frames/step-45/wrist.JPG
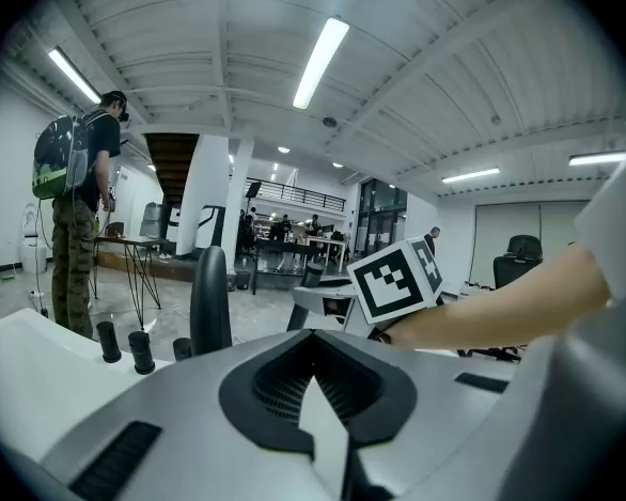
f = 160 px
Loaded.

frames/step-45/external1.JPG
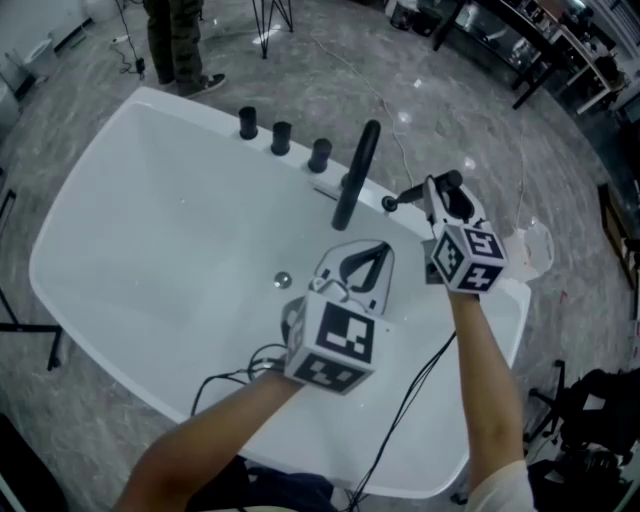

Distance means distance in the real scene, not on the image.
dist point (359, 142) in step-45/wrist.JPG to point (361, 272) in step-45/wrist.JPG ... 3.3 m
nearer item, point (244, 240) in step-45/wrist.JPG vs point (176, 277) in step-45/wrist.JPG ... Point (176, 277) in step-45/wrist.JPG
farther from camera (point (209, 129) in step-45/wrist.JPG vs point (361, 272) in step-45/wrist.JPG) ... Point (209, 129) in step-45/wrist.JPG
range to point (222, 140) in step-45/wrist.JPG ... 3.1 m
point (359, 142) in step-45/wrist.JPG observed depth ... 2.6 m
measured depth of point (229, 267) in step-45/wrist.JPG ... 2.4 m
